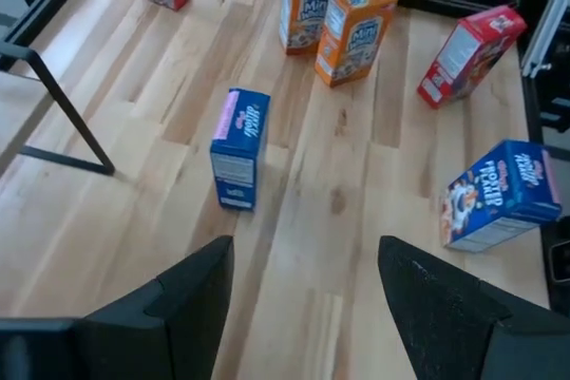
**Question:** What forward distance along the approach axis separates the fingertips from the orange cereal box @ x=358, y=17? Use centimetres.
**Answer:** approximately 35.6 cm

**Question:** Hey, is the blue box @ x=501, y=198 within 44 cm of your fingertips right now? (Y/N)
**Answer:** Y

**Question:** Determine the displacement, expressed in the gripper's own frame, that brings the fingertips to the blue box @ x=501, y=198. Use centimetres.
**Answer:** right 19.4 cm, down 5.6 cm and forward 19.6 cm

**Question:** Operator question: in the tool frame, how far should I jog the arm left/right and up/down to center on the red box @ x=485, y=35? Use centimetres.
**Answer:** right 22.6 cm and up 9.3 cm

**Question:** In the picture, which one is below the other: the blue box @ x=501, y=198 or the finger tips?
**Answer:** the finger tips

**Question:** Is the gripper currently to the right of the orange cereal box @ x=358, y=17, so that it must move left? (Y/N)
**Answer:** N

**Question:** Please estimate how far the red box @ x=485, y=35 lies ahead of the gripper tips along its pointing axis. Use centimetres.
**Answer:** approximately 33.4 cm

